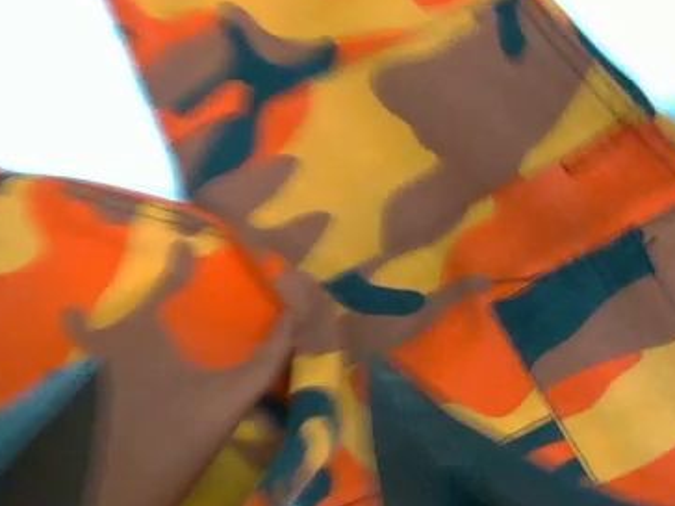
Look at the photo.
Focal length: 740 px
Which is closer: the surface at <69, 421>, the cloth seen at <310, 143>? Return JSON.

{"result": "surface at <69, 421>"}

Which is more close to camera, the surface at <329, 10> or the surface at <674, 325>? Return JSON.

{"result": "surface at <674, 325>"}

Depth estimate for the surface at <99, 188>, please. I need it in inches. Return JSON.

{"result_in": 14.0}

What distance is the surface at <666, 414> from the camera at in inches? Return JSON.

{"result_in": 11.8}

